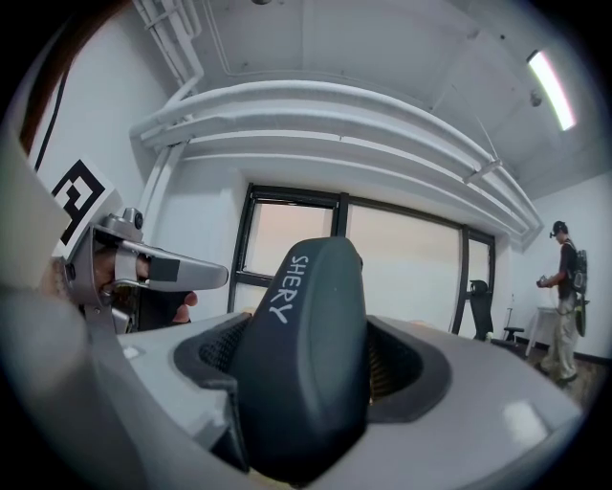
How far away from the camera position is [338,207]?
1.312 m

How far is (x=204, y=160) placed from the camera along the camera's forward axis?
3.681 ft

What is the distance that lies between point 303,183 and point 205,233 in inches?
37.60

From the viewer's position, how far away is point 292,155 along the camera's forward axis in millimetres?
1111

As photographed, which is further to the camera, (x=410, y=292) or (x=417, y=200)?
(x=410, y=292)

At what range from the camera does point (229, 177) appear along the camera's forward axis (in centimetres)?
108.0

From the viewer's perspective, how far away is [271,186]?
1371 mm

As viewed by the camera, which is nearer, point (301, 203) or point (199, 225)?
point (199, 225)

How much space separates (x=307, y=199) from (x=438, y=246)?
1.626 metres

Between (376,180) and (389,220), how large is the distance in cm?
51.7

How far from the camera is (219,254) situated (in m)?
1.026

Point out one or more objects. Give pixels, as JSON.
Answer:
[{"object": "case", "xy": [308, 355]}]

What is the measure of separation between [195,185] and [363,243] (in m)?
1.698

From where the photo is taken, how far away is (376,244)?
1.366m

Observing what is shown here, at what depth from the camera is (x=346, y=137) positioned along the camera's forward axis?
2.880 feet

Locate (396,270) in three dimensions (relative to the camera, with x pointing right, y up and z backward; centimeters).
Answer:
(92.0, -27.5, -133.7)

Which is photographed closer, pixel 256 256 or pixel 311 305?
pixel 311 305

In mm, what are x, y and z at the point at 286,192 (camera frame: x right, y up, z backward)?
(-198, 493, -1357)
